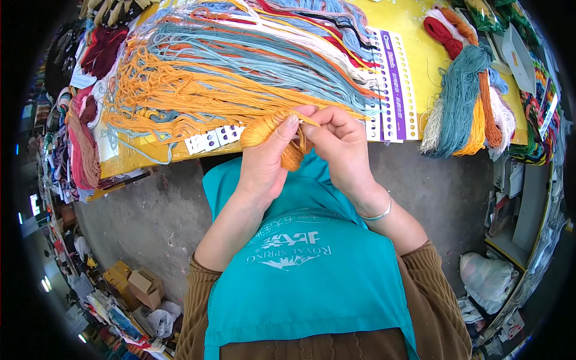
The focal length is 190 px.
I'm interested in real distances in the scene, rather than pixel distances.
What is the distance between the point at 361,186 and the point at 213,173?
42.3cm

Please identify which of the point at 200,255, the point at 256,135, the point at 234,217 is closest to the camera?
the point at 256,135

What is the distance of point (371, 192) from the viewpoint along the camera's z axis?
0.23 meters

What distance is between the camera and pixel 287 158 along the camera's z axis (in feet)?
0.83

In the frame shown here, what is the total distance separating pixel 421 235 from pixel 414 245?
0.078 feet

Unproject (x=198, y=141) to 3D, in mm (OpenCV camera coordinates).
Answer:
(-205, -71, 335)

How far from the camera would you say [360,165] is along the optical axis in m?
0.22

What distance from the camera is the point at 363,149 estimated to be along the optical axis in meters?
0.22

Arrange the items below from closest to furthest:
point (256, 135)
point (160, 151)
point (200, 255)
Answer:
point (256, 135)
point (200, 255)
point (160, 151)

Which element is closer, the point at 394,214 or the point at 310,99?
the point at 394,214

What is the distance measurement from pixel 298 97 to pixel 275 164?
0.468 feet

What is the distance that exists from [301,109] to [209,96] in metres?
0.20

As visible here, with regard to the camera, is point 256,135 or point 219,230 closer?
point 256,135

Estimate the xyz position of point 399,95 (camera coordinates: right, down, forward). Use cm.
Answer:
(19.7, -15.7, 29.5)

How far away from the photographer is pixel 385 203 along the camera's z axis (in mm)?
247

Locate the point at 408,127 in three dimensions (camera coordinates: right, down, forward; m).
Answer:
(0.216, -0.094, 0.307)

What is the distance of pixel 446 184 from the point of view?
0.96 metres

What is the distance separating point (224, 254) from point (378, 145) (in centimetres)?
95.7

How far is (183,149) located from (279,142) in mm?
263

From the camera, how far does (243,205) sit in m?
0.23

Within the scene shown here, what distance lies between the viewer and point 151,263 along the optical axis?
1.22 meters

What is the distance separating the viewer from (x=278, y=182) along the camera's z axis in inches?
9.98

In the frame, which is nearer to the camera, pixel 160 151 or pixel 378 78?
pixel 378 78
